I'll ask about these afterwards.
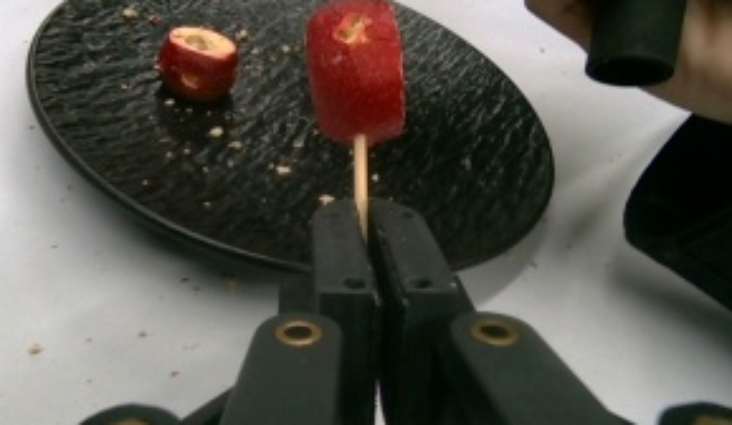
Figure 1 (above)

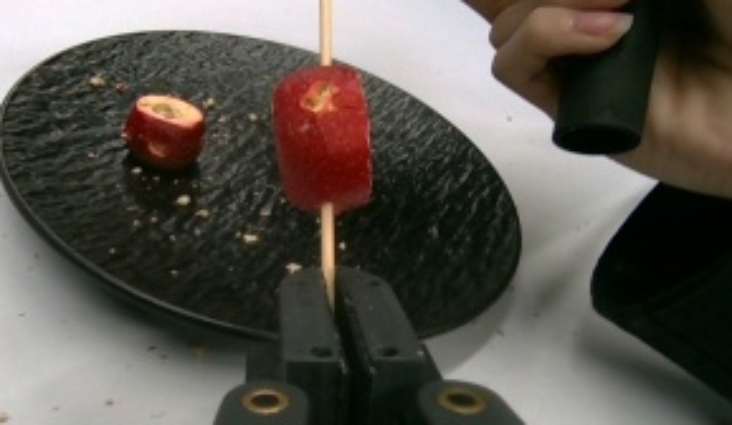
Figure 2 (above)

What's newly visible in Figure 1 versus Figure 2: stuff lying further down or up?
down
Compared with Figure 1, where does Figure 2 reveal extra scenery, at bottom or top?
top
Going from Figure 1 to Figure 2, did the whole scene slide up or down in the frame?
down
